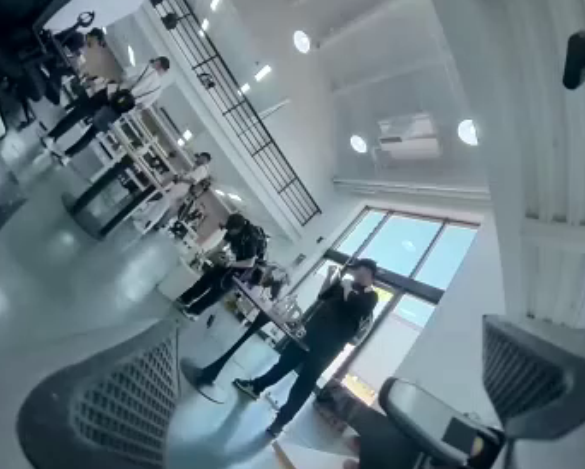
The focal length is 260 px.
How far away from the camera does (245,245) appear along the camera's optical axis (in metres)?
2.754

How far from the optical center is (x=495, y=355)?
0.064 m

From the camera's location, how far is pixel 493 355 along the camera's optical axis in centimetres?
6.5

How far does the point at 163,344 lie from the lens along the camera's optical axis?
0.076m

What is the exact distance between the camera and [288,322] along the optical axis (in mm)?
1956

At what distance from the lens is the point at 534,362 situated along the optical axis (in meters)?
0.045

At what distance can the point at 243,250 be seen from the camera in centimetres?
275.9

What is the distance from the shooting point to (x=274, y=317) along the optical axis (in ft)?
6.160

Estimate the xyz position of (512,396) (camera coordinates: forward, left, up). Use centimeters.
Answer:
(5.4, -6.1, -5.1)

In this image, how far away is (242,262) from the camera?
9.002 ft
